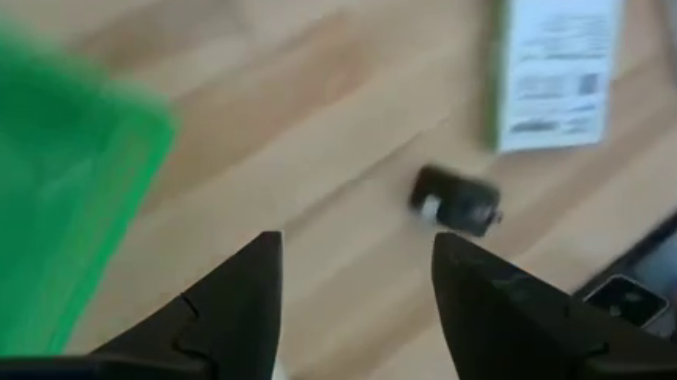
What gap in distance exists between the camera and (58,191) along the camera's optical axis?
8.93 inches

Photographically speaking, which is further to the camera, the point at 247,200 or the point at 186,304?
the point at 247,200

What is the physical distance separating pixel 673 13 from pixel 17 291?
45.9 centimetres

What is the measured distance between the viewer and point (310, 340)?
1.023ft

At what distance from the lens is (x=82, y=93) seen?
22.0cm

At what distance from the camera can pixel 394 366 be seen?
1.141ft

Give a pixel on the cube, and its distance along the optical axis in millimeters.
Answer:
[457,202], 283 millimeters

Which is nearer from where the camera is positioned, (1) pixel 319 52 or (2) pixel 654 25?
(1) pixel 319 52

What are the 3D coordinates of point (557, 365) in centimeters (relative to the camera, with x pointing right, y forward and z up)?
(2.7, 6.5, -2.2)

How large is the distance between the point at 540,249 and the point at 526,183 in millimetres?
56

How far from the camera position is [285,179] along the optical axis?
0.908 feet

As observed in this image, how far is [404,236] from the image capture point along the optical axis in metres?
0.323

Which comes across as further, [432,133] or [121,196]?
[432,133]

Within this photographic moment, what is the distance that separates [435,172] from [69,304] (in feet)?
0.676

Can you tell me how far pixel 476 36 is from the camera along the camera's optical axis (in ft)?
1.006

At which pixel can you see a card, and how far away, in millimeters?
(554, 49), 311 millimeters

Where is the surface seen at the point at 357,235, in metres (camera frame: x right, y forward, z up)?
(0.011, 0.307, -0.027)

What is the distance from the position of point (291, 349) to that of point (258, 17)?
0.629 ft

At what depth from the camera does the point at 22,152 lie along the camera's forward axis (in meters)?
0.216
